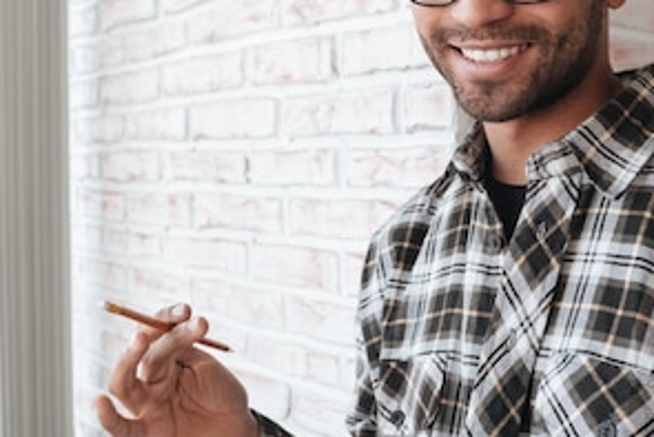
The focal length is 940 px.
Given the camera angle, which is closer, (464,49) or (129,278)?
(464,49)

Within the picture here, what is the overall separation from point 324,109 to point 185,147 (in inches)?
18.2

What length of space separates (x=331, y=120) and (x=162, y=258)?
622mm

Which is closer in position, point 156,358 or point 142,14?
point 156,358

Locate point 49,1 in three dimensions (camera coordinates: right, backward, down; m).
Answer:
(-0.55, -1.95, -0.44)

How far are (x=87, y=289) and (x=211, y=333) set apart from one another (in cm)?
56

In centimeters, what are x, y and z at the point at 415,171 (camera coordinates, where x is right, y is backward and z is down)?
(12, -121, -6)

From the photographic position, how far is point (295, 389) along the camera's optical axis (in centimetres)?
146

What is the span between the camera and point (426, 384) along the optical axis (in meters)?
0.85

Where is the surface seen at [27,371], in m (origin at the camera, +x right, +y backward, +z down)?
(-0.58, -1.94, 0.30)

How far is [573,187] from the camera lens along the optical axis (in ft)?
2.63

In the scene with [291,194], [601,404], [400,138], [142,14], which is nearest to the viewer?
[601,404]

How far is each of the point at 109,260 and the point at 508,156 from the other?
1338 millimetres

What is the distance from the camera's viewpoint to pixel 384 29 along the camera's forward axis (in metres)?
1.25

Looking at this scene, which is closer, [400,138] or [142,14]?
[400,138]

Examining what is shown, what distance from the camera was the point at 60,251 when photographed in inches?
78.3

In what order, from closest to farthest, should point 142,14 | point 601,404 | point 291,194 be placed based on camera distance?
point 601,404, point 291,194, point 142,14

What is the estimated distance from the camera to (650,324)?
28.8 inches

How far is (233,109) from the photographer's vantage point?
1607 millimetres

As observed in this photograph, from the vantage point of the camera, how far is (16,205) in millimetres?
1920

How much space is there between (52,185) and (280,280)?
0.70 m

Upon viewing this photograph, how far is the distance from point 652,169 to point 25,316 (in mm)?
1464

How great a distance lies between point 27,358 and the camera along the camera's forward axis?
194 centimetres
